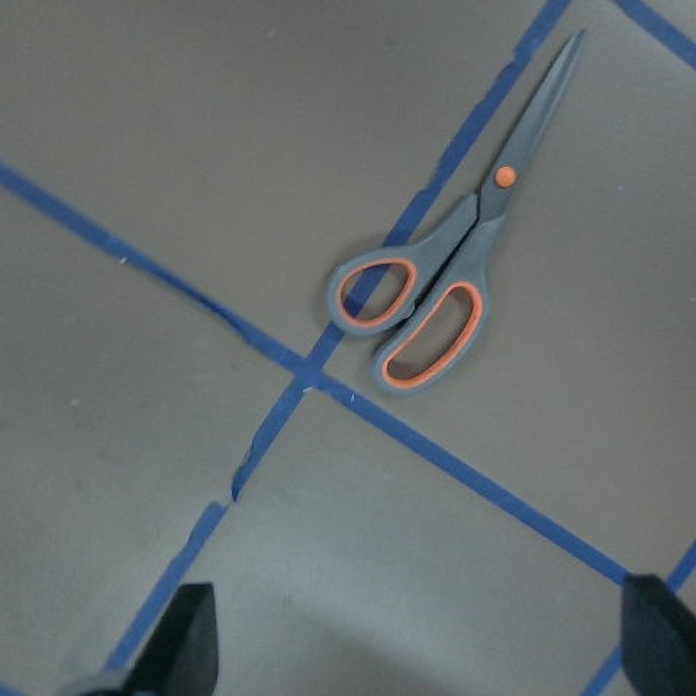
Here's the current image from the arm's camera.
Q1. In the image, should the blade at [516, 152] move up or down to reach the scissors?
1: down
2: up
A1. 1

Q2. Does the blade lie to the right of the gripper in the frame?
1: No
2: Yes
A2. 2

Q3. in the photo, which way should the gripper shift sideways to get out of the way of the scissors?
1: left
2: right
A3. 1

